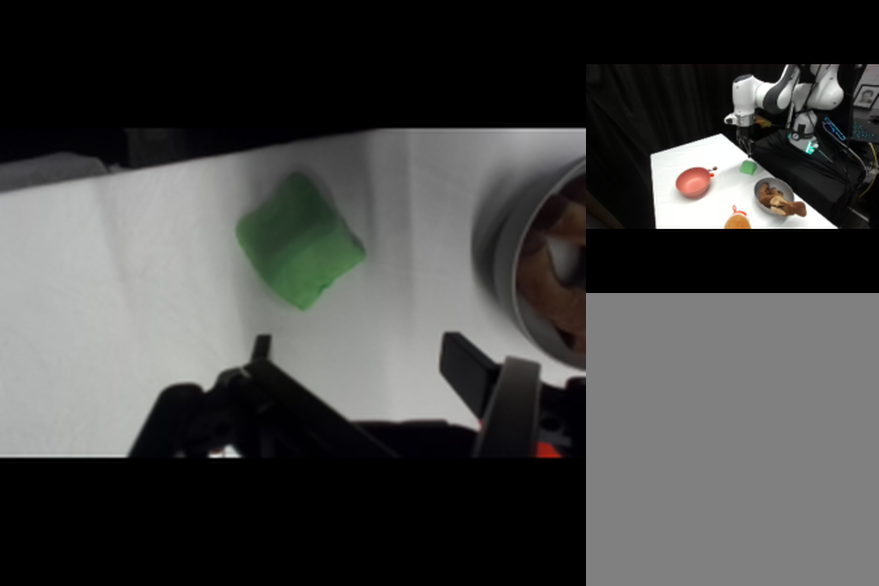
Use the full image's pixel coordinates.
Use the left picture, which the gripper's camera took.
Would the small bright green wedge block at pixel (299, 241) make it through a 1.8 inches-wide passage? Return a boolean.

false

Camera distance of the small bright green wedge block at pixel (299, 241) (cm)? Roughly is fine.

Estimated at 26 centimeters.

